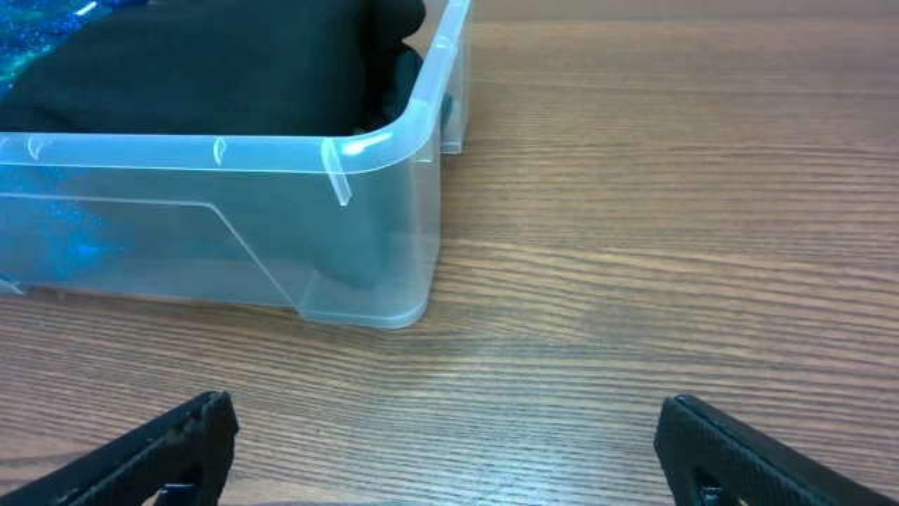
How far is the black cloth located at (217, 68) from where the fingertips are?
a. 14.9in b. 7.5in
b
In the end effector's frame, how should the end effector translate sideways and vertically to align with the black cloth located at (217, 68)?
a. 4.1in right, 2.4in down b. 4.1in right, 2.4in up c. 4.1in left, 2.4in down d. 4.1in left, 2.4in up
d
